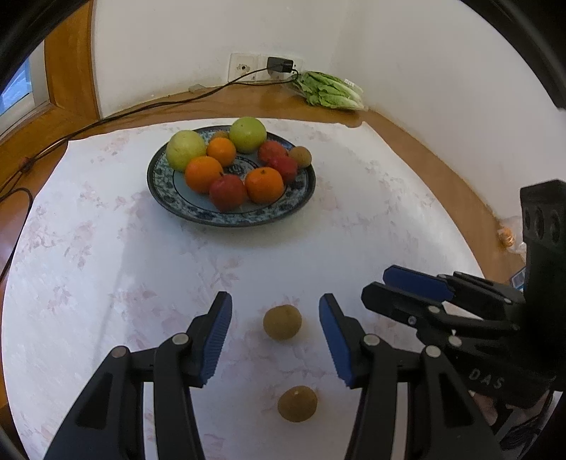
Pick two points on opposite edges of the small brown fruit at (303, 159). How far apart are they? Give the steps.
Real size ≈ 2.6 cm
Edges: (294, 147), (309, 166)
Size in pixels = √((309 − 294)² + (166 − 147)²) = 24 px
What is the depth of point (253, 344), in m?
0.13
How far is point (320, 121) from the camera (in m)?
0.39
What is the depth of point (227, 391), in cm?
11.0
